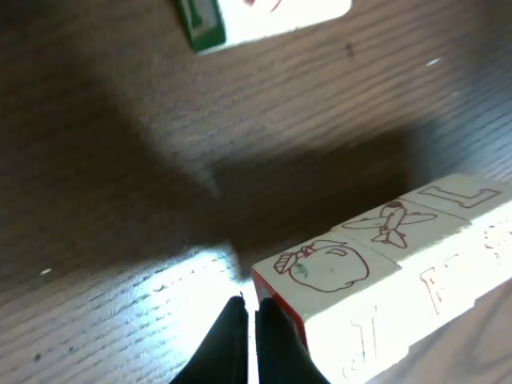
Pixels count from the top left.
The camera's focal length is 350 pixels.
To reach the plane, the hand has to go right.
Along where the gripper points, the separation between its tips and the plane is 2.3 centimeters.
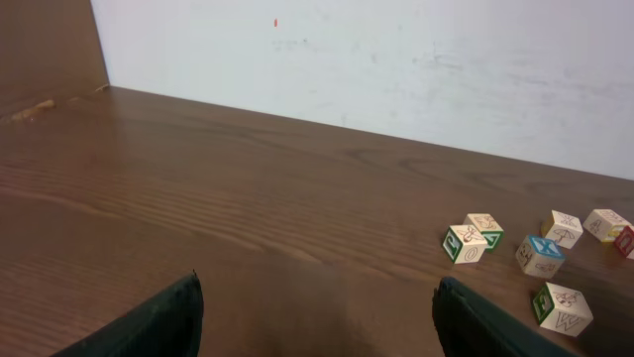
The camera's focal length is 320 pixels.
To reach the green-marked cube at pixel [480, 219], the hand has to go right.
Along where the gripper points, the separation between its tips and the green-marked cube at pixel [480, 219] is 23.7 centimeters.
